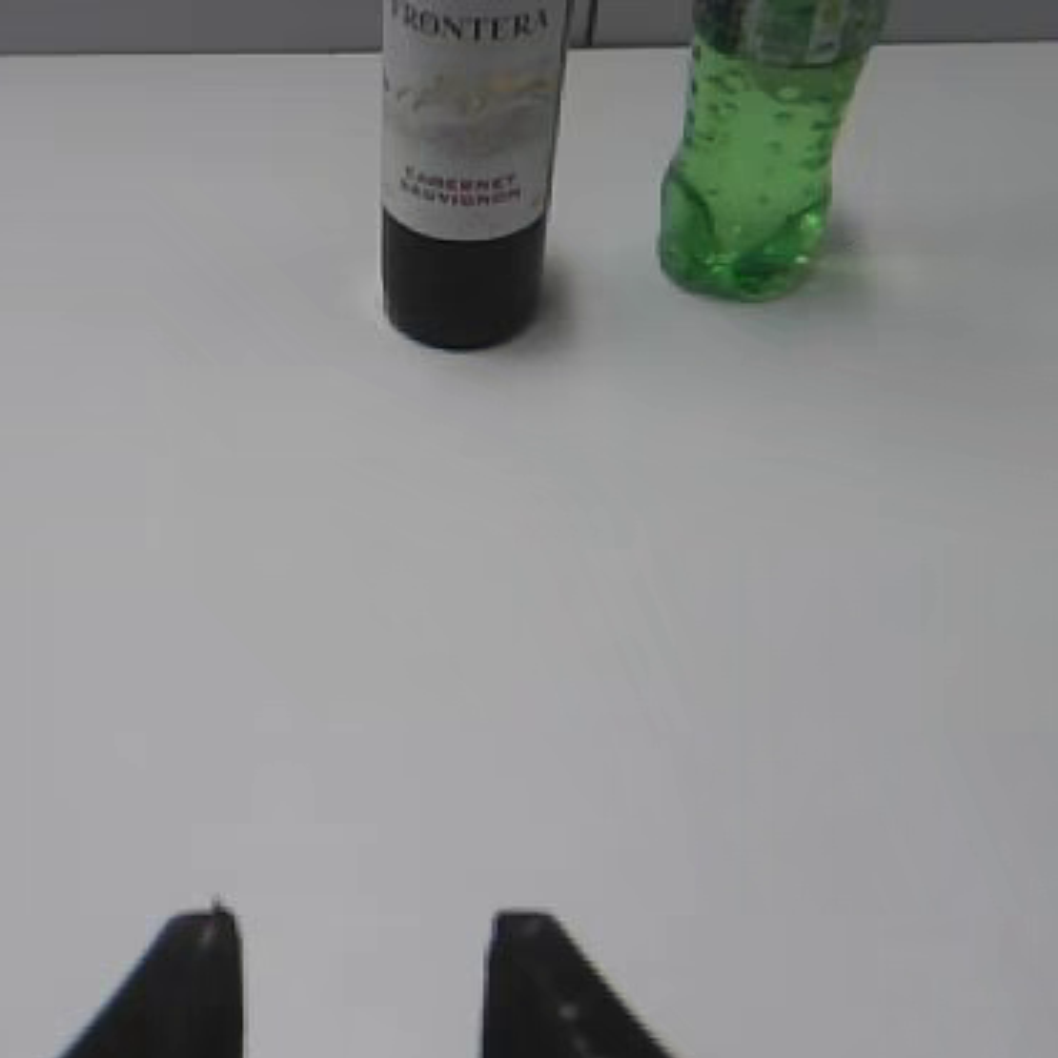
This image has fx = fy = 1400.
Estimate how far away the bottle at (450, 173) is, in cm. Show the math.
Real size ≈ 6.1 cm
Endpoints: (384, 172), (550, 175)
Size in pixels = √((550 − 384)² + (175 − 172)²) = 166 px
Distance = focal length × real size ÷ size in pixels = 1400 × 6.1 ÷ 166 = 51.4 cm
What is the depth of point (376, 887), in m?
0.40
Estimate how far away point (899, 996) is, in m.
0.38
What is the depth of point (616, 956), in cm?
38.7
